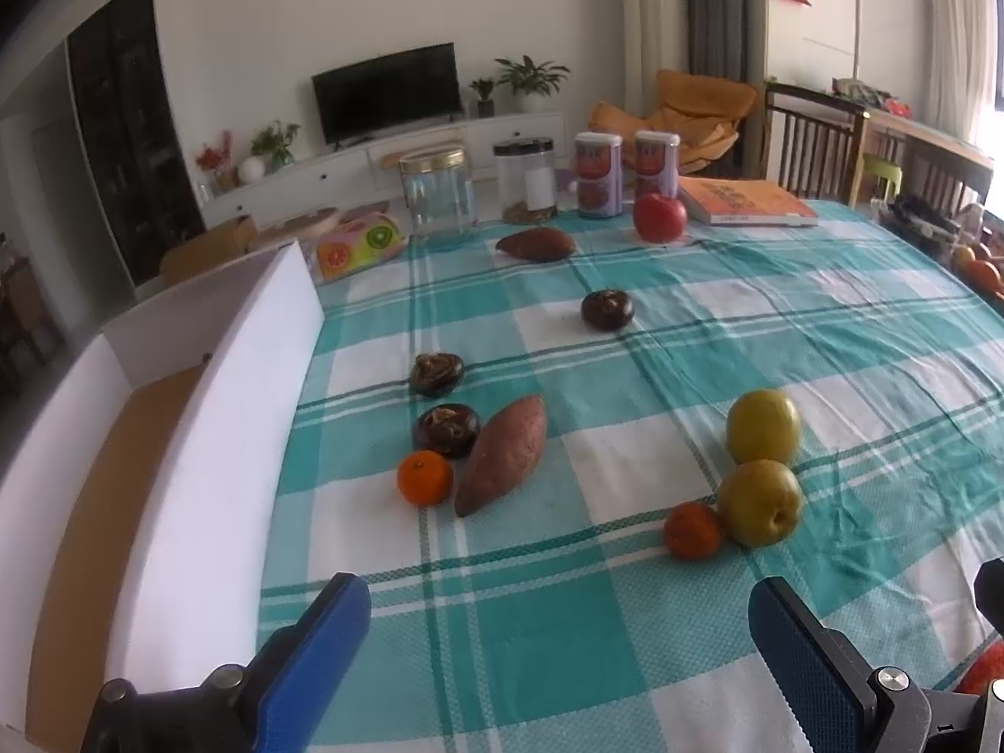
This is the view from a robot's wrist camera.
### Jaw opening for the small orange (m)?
0.033 m

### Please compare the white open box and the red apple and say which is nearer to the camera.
The white open box is the nearer one.

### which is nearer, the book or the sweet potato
Looks like the sweet potato.

